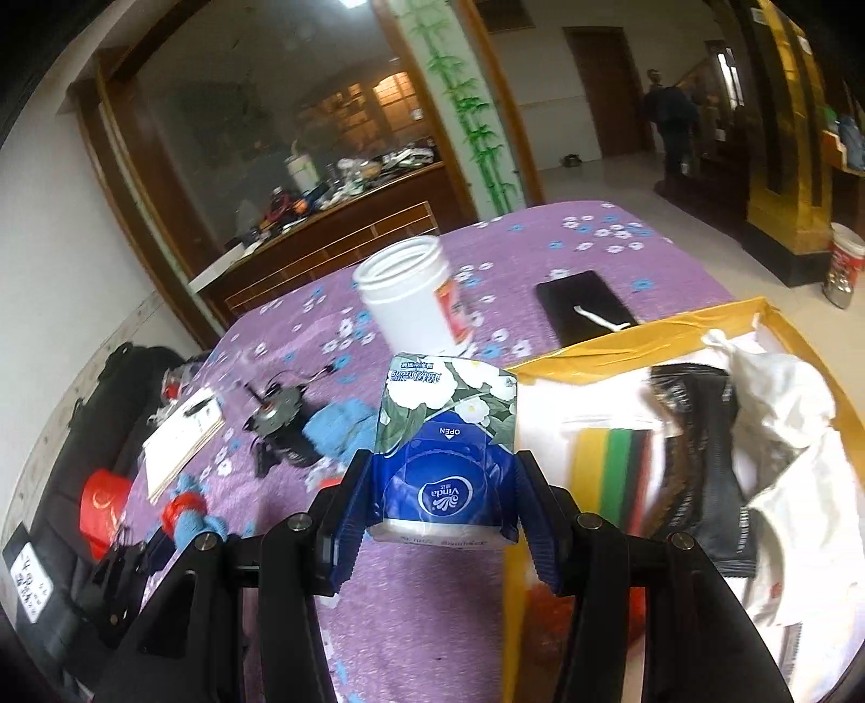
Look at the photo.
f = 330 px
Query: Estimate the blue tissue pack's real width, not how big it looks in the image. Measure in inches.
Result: 2.0 in
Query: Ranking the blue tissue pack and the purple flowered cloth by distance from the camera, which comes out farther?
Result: The purple flowered cloth
